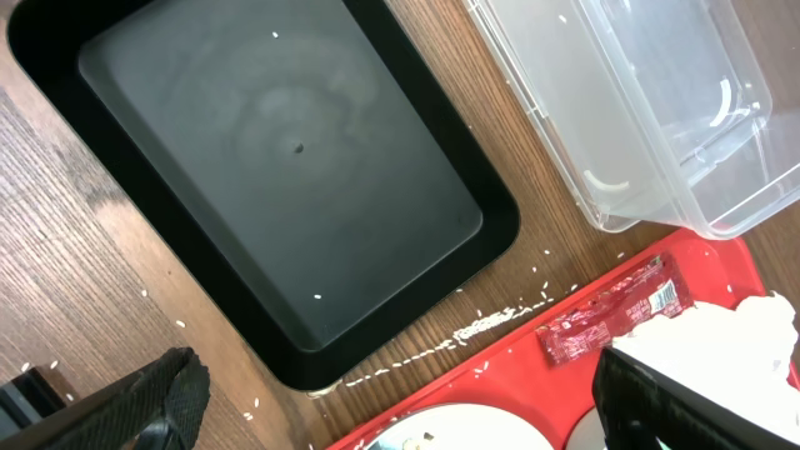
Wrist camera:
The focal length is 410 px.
The TCP reaches the black tray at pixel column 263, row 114 after a tool-frame translation of 0.094 meters to the left, 0.019 meters up and 0.209 meters forward.
Relative to my fingers, the red wrapper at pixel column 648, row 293 is on my right.
